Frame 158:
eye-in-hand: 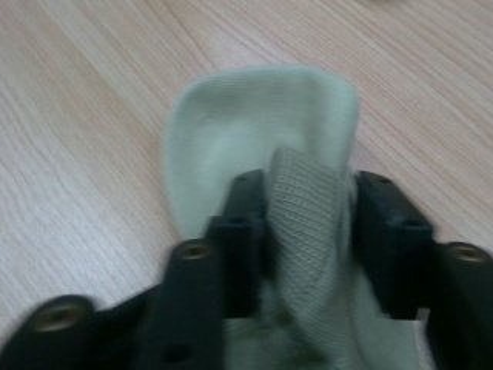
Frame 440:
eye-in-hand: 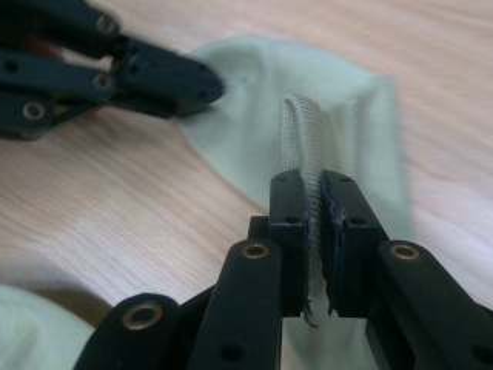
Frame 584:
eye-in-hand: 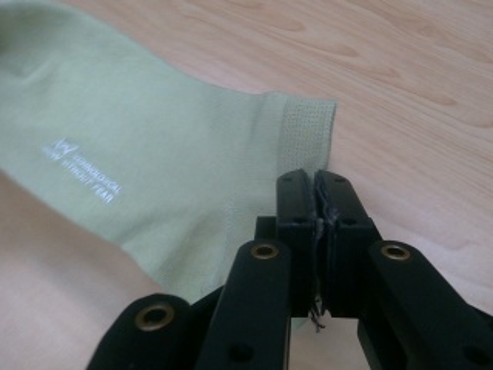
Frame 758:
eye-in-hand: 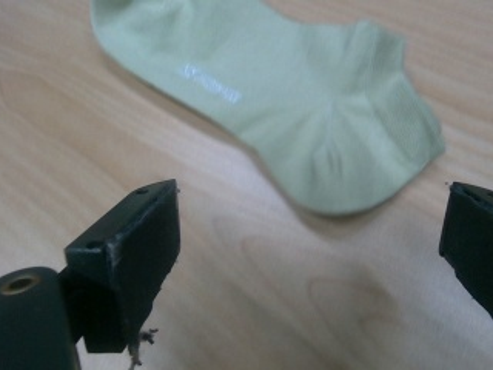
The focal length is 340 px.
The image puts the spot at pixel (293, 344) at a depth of 111 mm.
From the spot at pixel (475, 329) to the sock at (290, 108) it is 117 mm.
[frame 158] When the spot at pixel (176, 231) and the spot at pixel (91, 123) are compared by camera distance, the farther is the spot at pixel (91, 123).
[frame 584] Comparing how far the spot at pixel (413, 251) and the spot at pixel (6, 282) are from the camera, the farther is the spot at pixel (6, 282).
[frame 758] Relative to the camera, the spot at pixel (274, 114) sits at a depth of 162 mm.
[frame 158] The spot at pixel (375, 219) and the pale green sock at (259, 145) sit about 43 mm from each other.
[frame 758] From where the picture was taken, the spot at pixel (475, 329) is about 106 mm away.
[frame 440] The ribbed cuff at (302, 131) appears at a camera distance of 105 mm.
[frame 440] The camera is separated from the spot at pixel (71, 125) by 166 mm.
